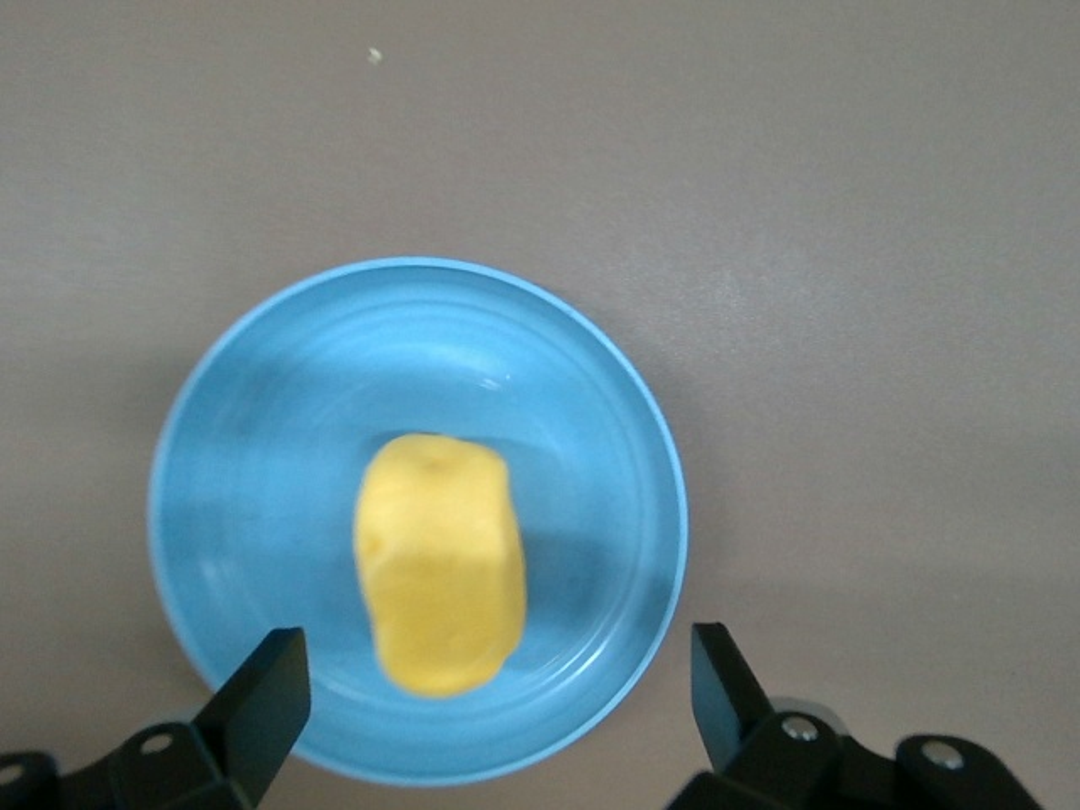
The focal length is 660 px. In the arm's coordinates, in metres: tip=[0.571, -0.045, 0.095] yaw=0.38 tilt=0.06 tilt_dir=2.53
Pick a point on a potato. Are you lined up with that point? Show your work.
Potato: pixel (439, 562)
Spot straight below the gripper: (517, 567)
Gap right in the picture ≈ -0.025 m
Gap up in the picture ≈ 0.005 m
Picture right, in the arm's axes = (cos(yaw), sin(yaw)) = (cos(0.38), sin(0.38)) = (0.929, 0.371)
Picture up, in the arm's axes = (-sin(yaw), cos(yaw)) = (-0.371, 0.929)
Move = gap right · picture right + gap up · picture up = -0.025 · (0.929, 0.371) + 0.005 · (-0.371, 0.929) = (-0.025, -0.005) m
Target = tip + move = (0.571, -0.045) + (-0.025, -0.005) = (0.546, -0.050) m
Length of the move = √((-0.025)² + (-0.005)²) = 0.025 m
Lined up (within 0.02 m)? 0.025 ≥ 0.02, so no
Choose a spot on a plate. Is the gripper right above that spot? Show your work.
Plate: pixel (253, 507)
Spot straight below the gripper: (517, 567)
Gap right in the picture ≈ -0.106 m
Gap up in the picture ≈ 0.015 m
Picture right, in the arm's axes = (cos(yaw), sin(yaw)) = (cos(0.38), sin(0.38)) = (0.929, 0.371)
Picture up, in the arm's axes = (-sin(yaw), cos(yaw)) = (-0.371, 0.929)
Move = gap right · picture right + gap up · picture up = -0.106 · (0.929, 0.371) + 0.015 · (-0.371, 0.929) = (-0.104, -0.025) m
Target = tip + move = (0.571, -0.045) + (-0.104, -0.025) = (0.467, -0.070) m
Length of the move = √((-0.104)² + (-0.025)²) = 0.107 m
Lined up (within 0.02 m)? 0.107 ≥ 0.02, so no
